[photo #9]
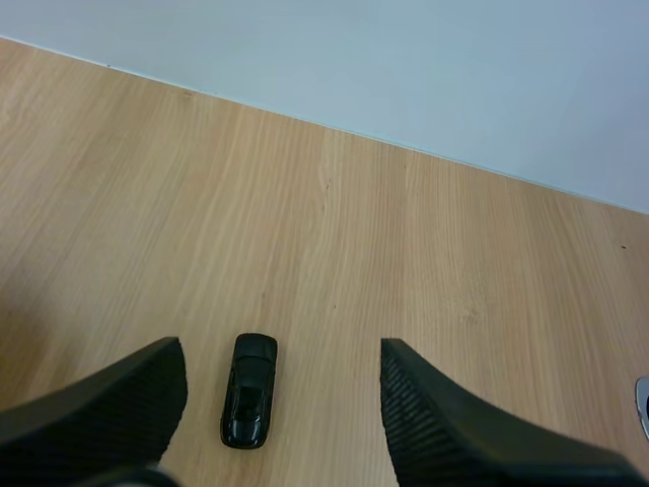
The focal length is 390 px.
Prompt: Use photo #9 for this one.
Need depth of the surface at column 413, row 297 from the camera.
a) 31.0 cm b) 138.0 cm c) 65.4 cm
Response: a) 31.0 cm

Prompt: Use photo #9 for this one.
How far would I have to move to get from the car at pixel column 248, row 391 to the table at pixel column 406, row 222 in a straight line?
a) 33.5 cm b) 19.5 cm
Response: b) 19.5 cm

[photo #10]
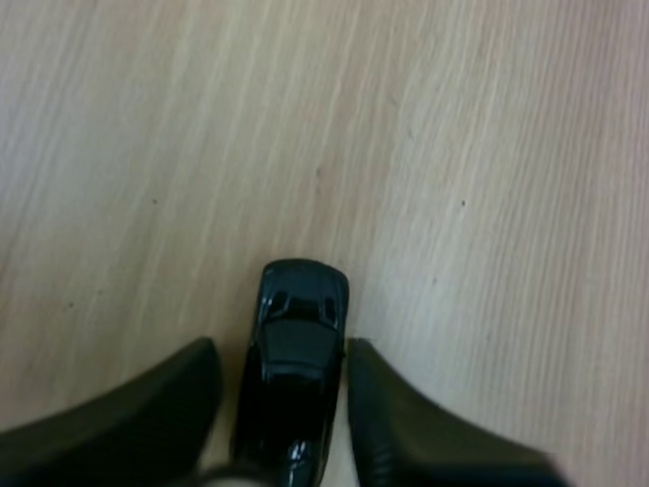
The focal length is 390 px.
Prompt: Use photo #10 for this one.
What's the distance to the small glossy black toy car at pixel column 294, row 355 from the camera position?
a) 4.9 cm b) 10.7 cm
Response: b) 10.7 cm

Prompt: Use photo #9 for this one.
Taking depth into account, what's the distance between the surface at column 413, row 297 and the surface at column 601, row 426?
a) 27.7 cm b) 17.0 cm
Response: b) 17.0 cm

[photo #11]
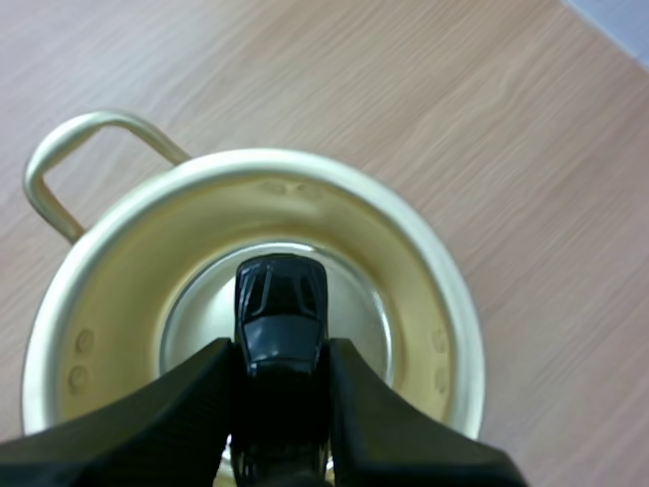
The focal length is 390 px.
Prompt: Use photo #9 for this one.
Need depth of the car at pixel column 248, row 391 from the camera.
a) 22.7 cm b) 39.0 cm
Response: a) 22.7 cm

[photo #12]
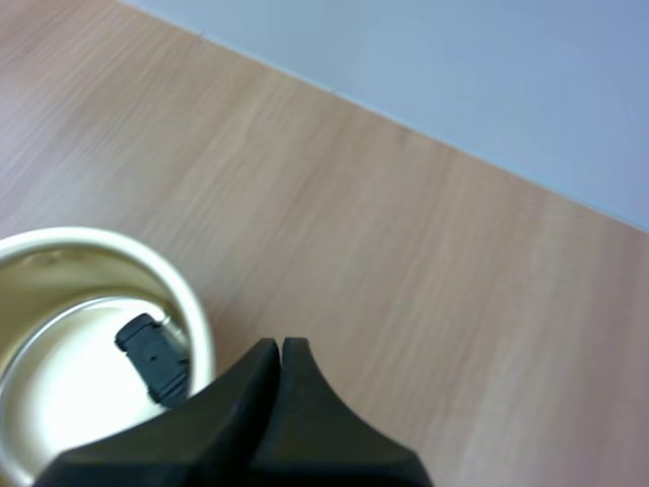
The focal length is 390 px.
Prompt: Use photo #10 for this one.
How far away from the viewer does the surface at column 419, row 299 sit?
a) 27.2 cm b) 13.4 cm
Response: b) 13.4 cm

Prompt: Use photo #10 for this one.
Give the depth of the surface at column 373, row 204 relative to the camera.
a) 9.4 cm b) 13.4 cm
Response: b) 13.4 cm

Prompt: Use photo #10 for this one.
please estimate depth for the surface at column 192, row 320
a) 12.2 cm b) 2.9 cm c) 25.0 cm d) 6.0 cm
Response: a) 12.2 cm

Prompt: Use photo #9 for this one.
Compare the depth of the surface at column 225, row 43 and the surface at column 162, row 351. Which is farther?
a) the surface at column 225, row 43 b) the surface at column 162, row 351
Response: a) the surface at column 225, row 43

